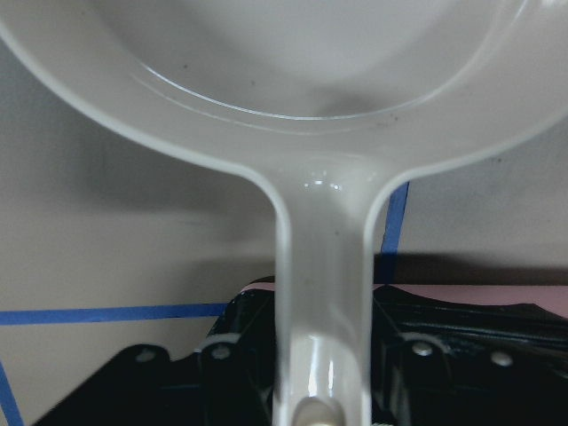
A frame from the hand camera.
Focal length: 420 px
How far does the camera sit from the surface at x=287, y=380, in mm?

130

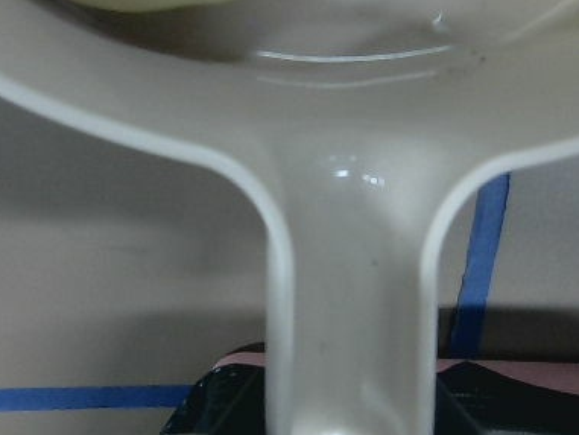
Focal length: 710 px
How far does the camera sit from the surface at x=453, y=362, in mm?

245

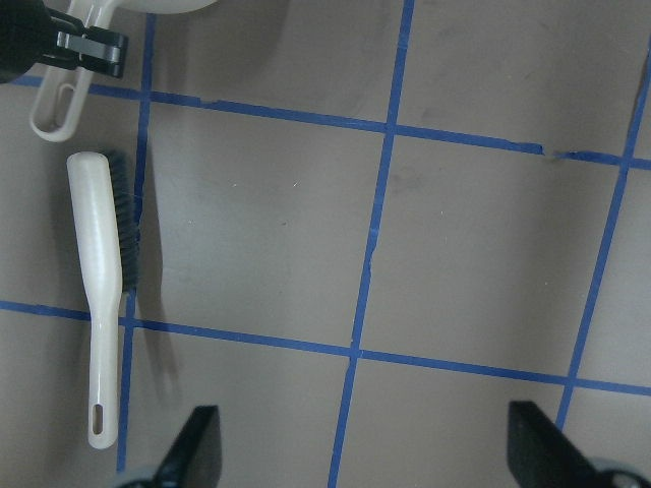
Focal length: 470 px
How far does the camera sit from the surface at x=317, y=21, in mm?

454

